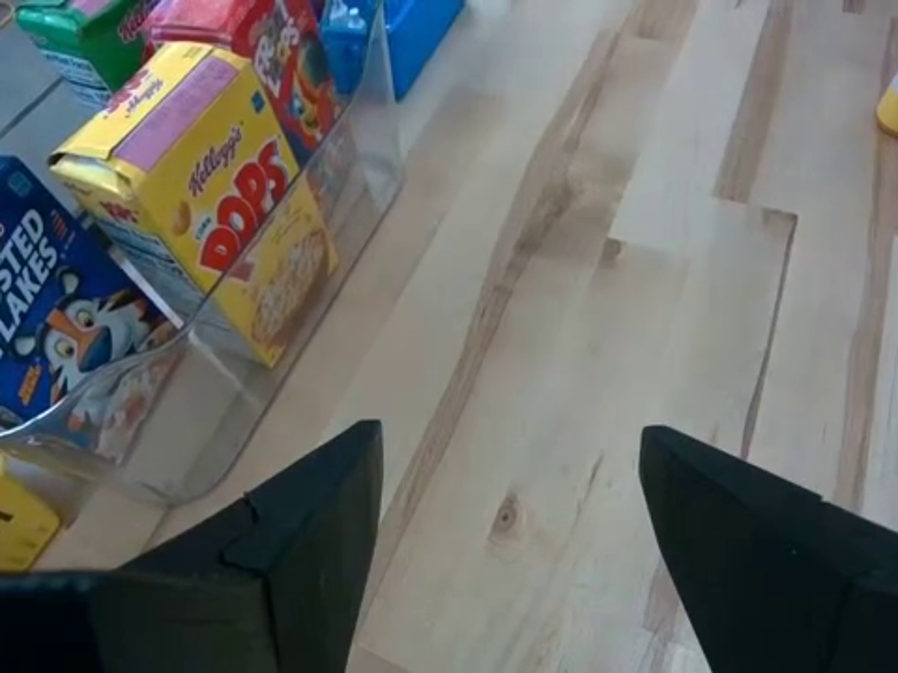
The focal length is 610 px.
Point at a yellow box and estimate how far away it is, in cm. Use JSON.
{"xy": [176, 167], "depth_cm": 20.7}
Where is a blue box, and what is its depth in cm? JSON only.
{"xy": [0, 307], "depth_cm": 21.3}
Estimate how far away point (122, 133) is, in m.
0.200
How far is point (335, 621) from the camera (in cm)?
8.1
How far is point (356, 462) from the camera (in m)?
0.088
